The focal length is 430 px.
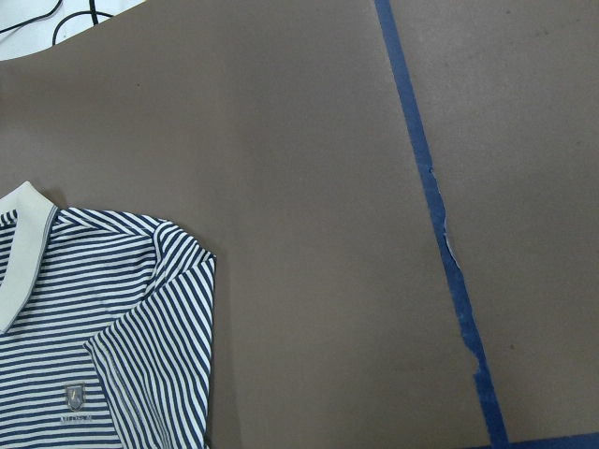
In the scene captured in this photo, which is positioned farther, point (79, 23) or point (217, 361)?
point (79, 23)

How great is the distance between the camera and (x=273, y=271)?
31.5cm

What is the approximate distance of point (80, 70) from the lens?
0.403 meters

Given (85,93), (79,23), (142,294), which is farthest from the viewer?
(79,23)

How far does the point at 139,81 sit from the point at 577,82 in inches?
13.18

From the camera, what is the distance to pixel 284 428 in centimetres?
29.5

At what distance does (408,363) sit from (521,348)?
67 mm

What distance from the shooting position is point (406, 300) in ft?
0.926

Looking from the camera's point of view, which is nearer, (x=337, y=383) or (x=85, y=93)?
(x=337, y=383)

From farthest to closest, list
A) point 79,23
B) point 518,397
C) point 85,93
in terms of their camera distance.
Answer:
point 79,23 > point 85,93 > point 518,397

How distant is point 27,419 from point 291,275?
0.855 feet

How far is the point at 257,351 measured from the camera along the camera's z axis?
0.309 m

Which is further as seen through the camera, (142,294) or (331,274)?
(142,294)

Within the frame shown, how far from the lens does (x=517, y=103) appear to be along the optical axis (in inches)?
10.96

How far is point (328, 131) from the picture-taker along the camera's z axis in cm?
31.7

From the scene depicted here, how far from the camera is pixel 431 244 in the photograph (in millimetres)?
282

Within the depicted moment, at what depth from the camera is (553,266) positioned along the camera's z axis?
258 mm

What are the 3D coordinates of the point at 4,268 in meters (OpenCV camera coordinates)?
(-0.269, 0.042, 0.391)

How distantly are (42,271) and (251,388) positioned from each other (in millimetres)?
218

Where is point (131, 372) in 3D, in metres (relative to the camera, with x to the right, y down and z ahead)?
(-0.132, 0.117, 0.338)

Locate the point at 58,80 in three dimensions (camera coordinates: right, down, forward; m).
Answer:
(-0.230, -0.135, 0.410)

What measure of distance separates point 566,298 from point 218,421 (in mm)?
243

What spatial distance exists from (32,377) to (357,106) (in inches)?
13.68
